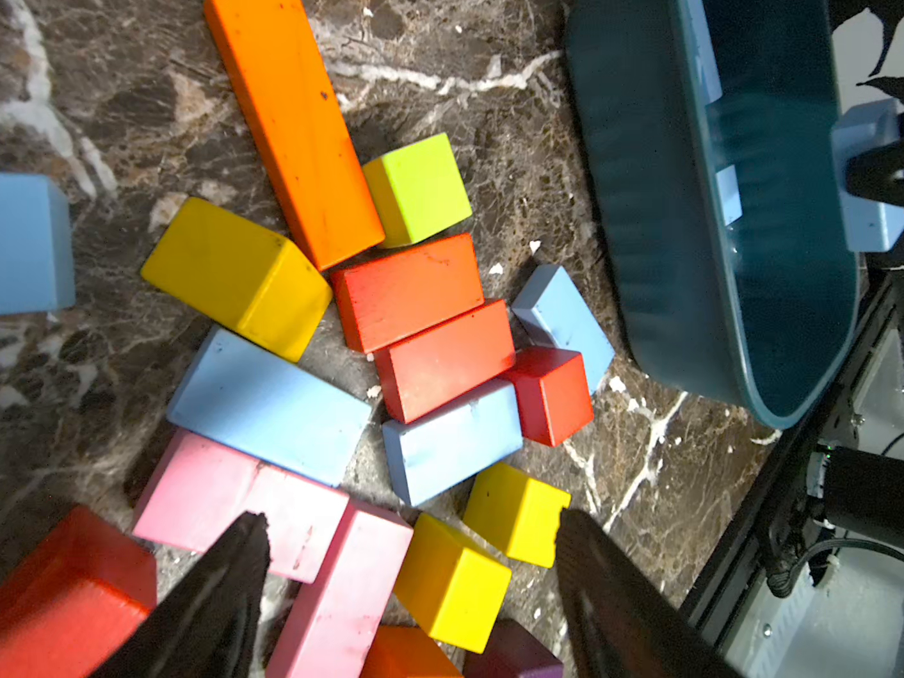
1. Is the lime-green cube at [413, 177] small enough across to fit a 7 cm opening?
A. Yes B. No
A.
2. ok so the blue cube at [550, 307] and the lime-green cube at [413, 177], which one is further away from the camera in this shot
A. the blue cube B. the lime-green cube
A.
